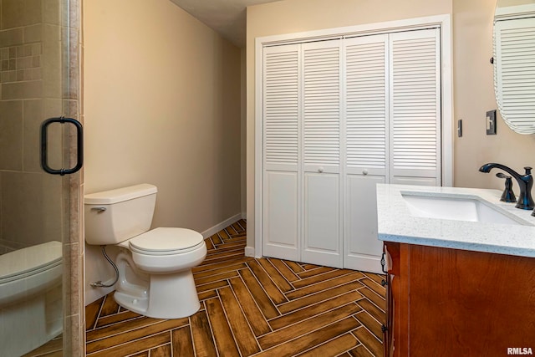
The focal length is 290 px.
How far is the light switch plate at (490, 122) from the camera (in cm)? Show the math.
Endpoints: (491, 110), (491, 135)
Physical size ≈ 13.1 cm
Size in the image = 135 - 110 = 25 px
Distance = focal length × physical size / size in the image = 290 × 13.1 / 25 = 152.0 cm
